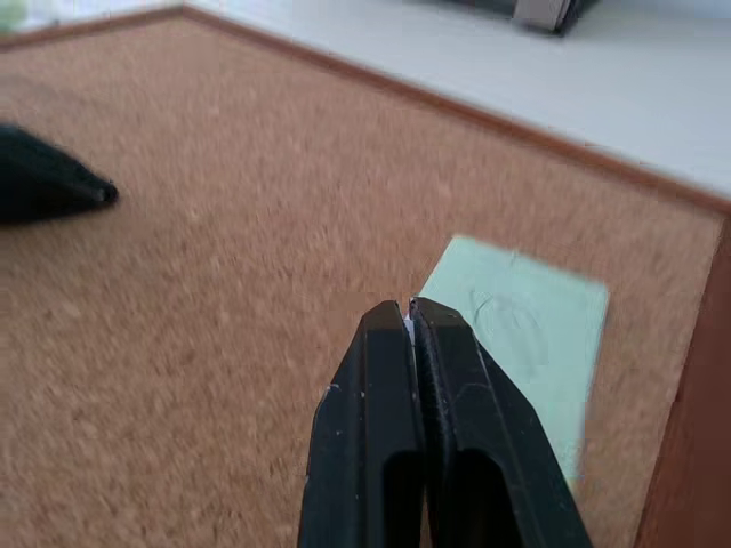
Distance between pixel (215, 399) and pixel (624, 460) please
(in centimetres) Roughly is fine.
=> The distance is about 10 centimetres.
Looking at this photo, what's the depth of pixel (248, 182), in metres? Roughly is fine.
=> The camera is 0.17 metres from pixel (248, 182).
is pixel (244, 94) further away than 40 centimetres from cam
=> no
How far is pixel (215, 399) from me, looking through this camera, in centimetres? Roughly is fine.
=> It's roughly 11 centimetres from the lens.
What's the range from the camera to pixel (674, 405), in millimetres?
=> 113 millimetres or so.
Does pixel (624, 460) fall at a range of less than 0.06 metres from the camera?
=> no
